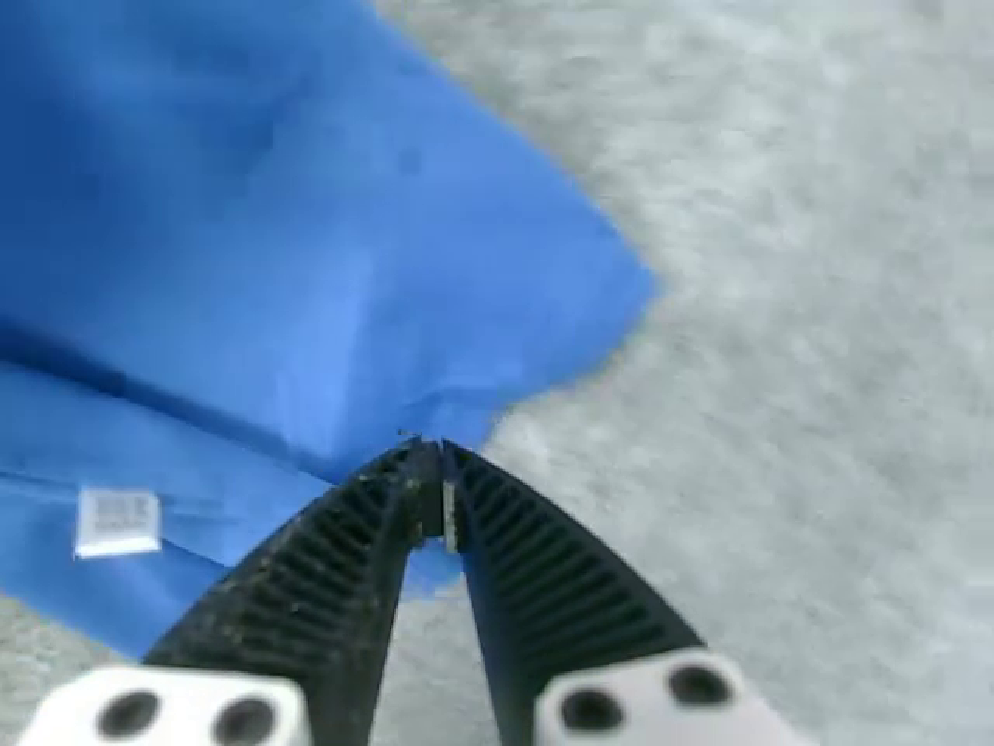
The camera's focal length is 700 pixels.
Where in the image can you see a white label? (115, 519)
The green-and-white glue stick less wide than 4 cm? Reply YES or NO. I don't see a green-and-white glue stick.
